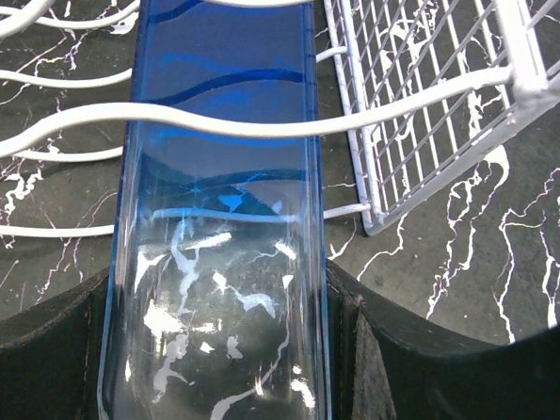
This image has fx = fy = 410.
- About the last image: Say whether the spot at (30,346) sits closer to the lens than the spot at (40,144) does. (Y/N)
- Y
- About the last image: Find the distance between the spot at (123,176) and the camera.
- 4.7 inches
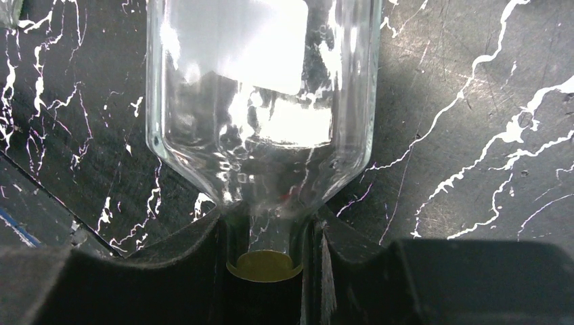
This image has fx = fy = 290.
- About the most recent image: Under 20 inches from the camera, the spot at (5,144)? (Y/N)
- Y
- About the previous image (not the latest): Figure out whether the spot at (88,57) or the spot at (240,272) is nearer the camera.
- The spot at (240,272)
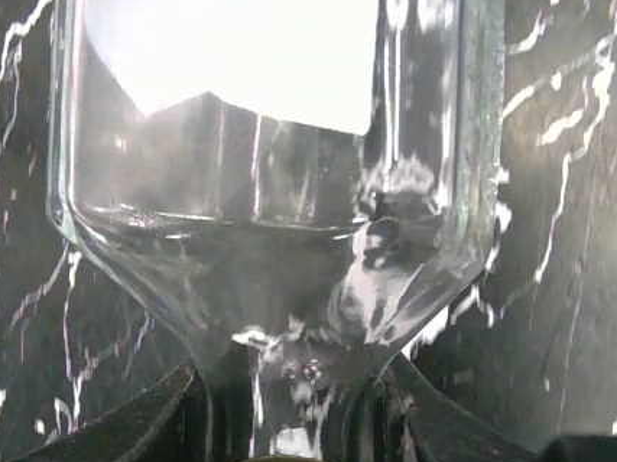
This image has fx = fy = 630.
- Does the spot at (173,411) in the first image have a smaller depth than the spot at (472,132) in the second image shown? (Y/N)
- Y
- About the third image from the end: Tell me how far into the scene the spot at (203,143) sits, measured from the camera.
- 4.8 inches
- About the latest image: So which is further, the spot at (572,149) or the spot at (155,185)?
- The spot at (572,149)
